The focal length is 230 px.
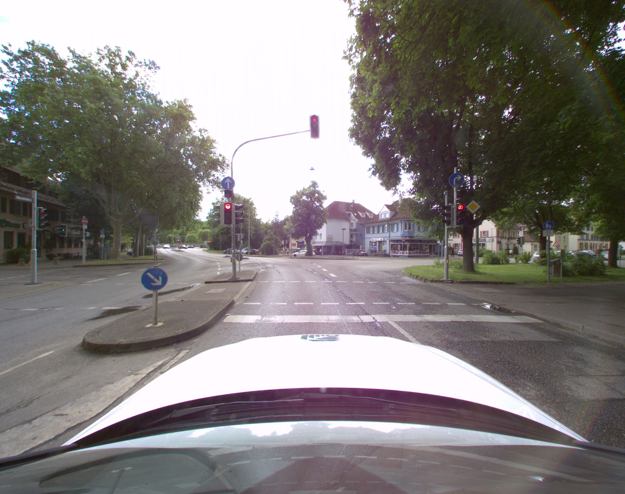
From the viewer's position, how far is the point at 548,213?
912 inches

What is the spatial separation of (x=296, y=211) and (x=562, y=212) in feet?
99.8

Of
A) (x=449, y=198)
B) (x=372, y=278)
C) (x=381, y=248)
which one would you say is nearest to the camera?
(x=372, y=278)

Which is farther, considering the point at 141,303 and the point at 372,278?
the point at 372,278

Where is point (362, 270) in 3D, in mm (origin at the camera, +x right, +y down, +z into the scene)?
(3166, 1675, 16114)

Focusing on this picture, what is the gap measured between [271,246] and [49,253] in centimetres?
2778

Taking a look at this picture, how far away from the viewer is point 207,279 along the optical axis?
37.9 ft

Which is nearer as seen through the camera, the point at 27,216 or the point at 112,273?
the point at 112,273

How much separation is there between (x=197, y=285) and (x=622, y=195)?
26735 millimetres

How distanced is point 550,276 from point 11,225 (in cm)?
4107

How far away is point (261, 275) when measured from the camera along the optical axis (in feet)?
42.2

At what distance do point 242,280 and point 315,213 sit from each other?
83.8 ft

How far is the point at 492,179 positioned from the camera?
996 centimetres

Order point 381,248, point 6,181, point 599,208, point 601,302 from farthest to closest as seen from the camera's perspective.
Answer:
point 381,248 → point 6,181 → point 599,208 → point 601,302

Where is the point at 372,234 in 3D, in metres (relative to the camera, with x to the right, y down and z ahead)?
(12.52, -2.46, 52.16)

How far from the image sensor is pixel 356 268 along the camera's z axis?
17.9 m

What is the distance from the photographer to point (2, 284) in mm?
10670

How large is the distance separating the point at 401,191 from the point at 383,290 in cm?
1038

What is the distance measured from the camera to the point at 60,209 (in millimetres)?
28759

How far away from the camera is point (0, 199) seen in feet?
67.0

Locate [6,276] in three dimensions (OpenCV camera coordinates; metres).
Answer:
(-18.71, 1.81, 14.10)

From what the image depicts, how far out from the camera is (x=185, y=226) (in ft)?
171

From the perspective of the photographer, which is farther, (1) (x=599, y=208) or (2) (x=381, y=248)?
(2) (x=381, y=248)
